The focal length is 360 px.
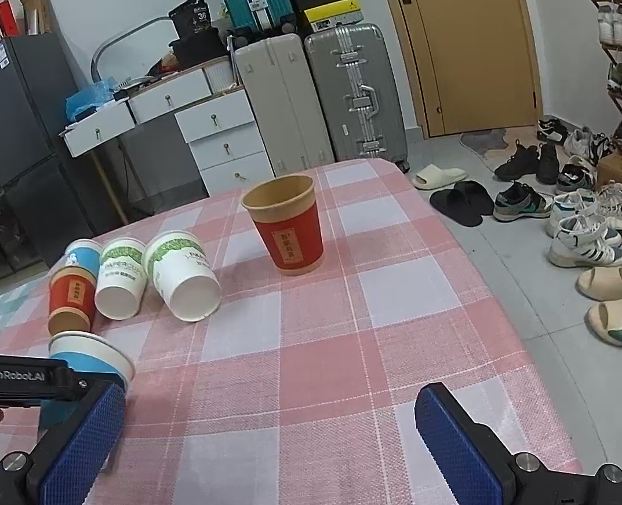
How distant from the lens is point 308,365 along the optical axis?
262 millimetres

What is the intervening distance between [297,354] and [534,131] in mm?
2479

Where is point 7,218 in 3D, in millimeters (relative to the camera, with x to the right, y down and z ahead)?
(-2043, -305, 1766)

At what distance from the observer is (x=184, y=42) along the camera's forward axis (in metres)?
1.391

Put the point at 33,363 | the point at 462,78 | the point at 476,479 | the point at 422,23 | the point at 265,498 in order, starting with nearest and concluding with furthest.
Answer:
the point at 476,479 < the point at 33,363 < the point at 265,498 < the point at 422,23 < the point at 462,78

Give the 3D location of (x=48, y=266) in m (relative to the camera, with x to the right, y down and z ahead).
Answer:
(-1.691, 0.047, 1.857)

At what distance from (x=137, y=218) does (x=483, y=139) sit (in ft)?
7.283

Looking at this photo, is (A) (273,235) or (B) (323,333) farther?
(A) (273,235)

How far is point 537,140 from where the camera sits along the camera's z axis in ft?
5.987

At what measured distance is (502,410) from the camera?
0.616 feet

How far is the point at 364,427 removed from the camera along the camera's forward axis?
20.5cm

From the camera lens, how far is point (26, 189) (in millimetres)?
1573

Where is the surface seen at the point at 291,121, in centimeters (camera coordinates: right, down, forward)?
(-8.0, -61.1, 158.2)

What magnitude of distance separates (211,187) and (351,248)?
4.936ft

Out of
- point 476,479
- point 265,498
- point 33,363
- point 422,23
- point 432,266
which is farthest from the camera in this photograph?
point 422,23

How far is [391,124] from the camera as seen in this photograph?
1571mm

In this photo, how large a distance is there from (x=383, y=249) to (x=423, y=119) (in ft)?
6.628

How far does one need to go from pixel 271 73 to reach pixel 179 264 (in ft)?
4.571

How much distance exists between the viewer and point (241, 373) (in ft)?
0.880

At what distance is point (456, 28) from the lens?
1.773 meters

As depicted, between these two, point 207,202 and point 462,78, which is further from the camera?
point 462,78

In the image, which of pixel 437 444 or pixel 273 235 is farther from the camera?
pixel 273 235

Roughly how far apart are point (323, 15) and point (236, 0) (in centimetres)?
40.9
